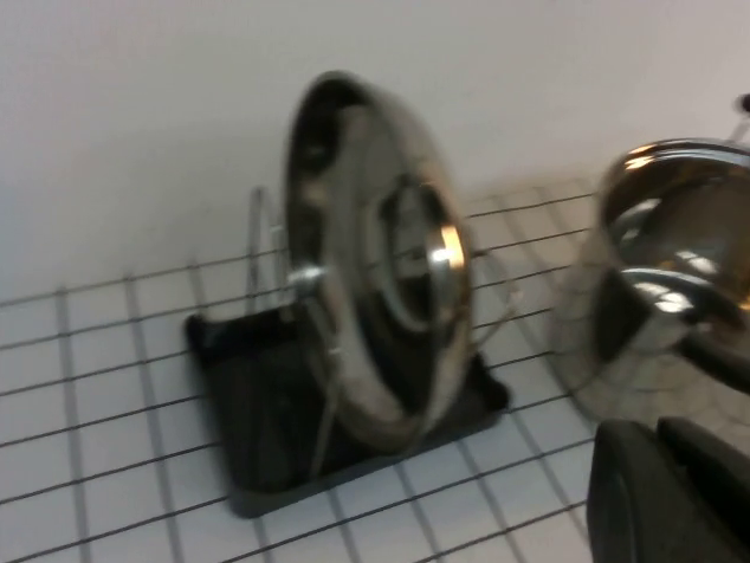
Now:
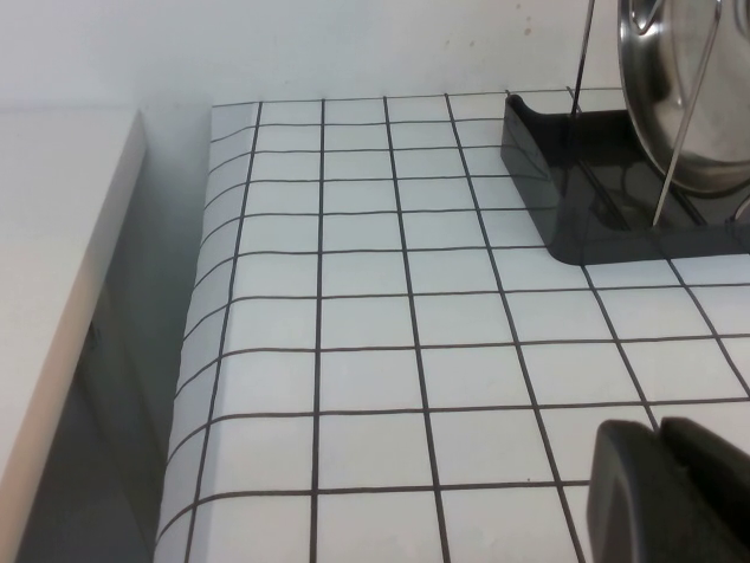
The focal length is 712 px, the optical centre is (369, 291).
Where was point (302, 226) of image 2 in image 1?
out of view
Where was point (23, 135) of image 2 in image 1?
out of view
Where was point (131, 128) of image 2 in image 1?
out of view
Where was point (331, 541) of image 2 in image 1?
out of view
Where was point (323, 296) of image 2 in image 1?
out of view
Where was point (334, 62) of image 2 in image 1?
out of view
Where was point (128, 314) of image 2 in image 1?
out of view
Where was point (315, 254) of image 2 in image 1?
out of view
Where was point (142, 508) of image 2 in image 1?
out of view
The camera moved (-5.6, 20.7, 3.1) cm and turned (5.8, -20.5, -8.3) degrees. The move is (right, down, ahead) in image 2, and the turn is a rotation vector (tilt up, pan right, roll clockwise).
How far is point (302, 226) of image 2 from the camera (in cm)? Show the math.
Same point in image 1: out of view, so can't triangulate
Estimated depth ~ 47.6 cm
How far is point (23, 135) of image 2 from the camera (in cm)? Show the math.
Same point in image 1: out of view, so can't triangulate
Estimated depth ~ 57.0 cm
